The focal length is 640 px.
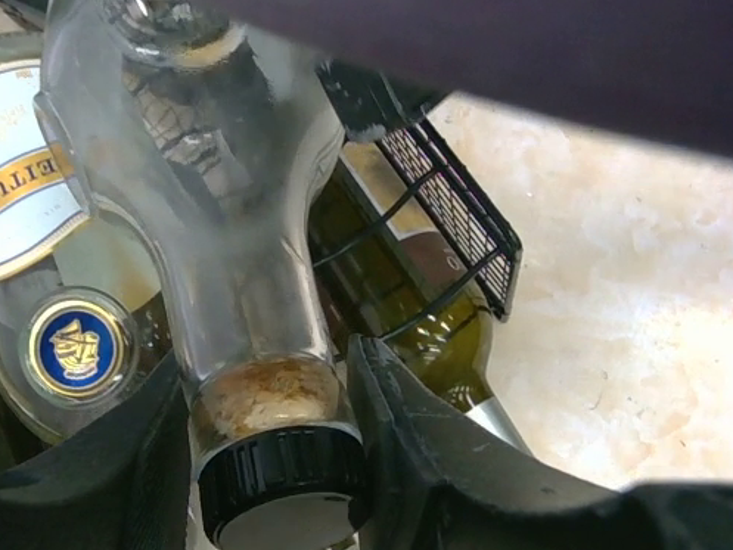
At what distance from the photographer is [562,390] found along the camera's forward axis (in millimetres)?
350

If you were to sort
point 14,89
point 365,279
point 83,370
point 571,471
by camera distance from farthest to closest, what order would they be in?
1. point 571,471
2. point 365,279
3. point 14,89
4. point 83,370

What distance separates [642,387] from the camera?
345 millimetres

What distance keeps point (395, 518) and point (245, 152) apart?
0.237 ft

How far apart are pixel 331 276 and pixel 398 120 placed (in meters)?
0.165

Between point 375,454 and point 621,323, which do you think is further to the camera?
point 621,323

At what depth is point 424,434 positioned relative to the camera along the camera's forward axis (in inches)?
3.60

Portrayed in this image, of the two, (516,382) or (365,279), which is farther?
(516,382)

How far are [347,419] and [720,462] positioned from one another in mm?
288

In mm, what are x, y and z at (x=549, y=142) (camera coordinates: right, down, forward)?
(105, -77, 386)

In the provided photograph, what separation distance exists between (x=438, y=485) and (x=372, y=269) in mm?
229

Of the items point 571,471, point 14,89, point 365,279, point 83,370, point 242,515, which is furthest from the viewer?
point 571,471

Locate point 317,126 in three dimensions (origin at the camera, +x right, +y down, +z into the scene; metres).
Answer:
(-0.011, -0.032, 0.136)

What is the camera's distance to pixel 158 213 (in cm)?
12.1

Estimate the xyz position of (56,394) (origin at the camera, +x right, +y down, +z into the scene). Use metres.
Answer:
(-0.097, 0.037, 0.189)

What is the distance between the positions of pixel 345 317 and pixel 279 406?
0.190 meters

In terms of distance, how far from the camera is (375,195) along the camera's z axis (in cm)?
31.6

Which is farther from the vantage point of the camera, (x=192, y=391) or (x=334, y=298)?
(x=334, y=298)

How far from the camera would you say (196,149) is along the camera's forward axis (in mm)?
121

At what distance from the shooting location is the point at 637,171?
14.74 inches

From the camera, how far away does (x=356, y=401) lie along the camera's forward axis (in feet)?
0.414

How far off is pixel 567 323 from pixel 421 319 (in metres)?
0.105

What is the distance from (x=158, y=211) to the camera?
12.1cm
